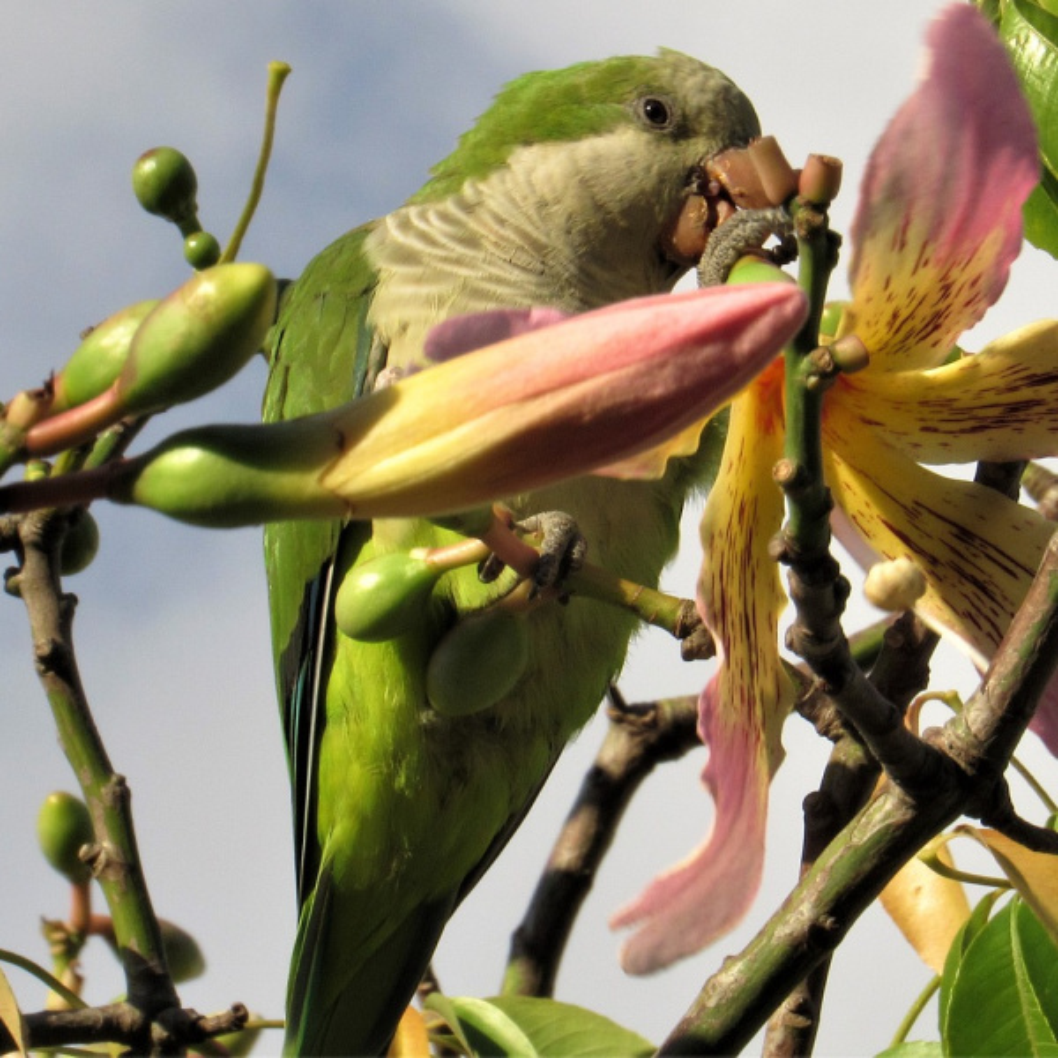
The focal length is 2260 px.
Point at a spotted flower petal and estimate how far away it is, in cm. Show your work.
Position in the image: (729, 693)
Edges: (697, 947), (771, 371)
Size in the image = √((771 − 697)² + (947 − 371)²) = 581 px
Real size ≈ 10.0 cm
Depth = focal length × real size / size in the image = 2260 × 10.0 / 581 = 38.9 cm
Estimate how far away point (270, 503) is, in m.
0.298
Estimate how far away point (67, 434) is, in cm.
29.9
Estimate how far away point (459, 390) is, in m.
0.305
